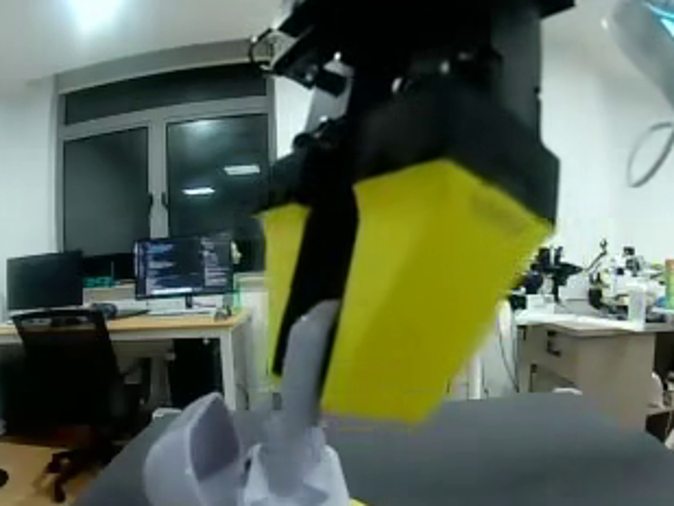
Please report the distance between the lens and point (114, 22). Use a full sentence.
By my estimate, point (114, 22) is 2.29 m from the camera.

Estimate how far from the lens point (304, 347) is. Use a full sentence.
The depth of point (304, 347) is 0.07 m.

What is the distance between the camera and point (184, 271)? Use a full sentence.
Relative to the camera, point (184, 271) sits at a depth of 2.36 m.

